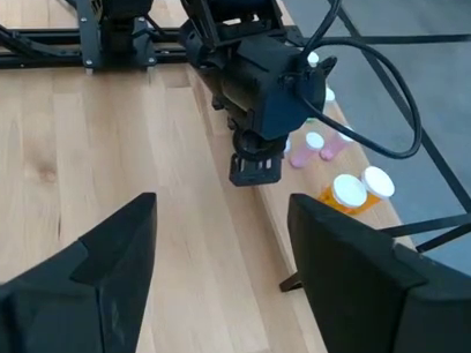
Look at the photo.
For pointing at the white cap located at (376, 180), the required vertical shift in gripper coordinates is down.
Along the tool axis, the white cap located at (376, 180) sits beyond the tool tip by 348 mm.
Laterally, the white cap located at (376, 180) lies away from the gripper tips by 241 mm to the right.
